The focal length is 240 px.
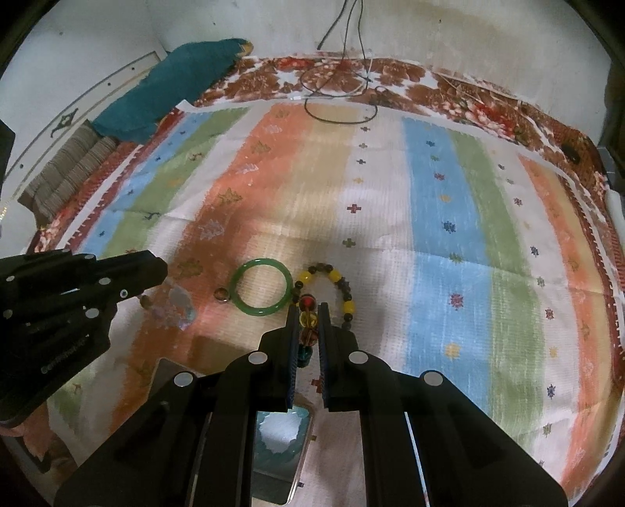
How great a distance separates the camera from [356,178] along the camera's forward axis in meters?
0.36

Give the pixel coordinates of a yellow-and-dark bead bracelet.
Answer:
(341, 284)

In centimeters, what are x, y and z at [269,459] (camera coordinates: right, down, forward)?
(-4.1, 20.1, 17.0)

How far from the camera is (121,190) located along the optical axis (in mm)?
408

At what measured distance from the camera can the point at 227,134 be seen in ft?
1.52

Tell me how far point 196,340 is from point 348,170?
1.089 ft

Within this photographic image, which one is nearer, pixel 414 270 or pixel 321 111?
pixel 414 270

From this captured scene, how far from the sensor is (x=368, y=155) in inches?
15.57

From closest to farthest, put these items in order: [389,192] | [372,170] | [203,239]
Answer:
[203,239]
[389,192]
[372,170]

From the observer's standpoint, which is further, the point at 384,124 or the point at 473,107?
the point at 473,107

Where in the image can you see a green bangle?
[261, 291]

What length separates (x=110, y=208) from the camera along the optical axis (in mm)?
379

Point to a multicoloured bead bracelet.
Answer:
(306,318)

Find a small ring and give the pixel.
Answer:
(222, 295)

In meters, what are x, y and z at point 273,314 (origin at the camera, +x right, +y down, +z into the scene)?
(-0.042, 0.065, 0.257)

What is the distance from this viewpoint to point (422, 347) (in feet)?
0.73

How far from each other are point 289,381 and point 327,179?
335 mm

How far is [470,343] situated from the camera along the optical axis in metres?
0.22

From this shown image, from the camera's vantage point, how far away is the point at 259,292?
271 millimetres

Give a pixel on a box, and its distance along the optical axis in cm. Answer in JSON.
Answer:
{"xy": [281, 433], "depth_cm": 18.5}

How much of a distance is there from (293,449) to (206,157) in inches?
19.56

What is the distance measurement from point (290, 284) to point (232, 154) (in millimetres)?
298
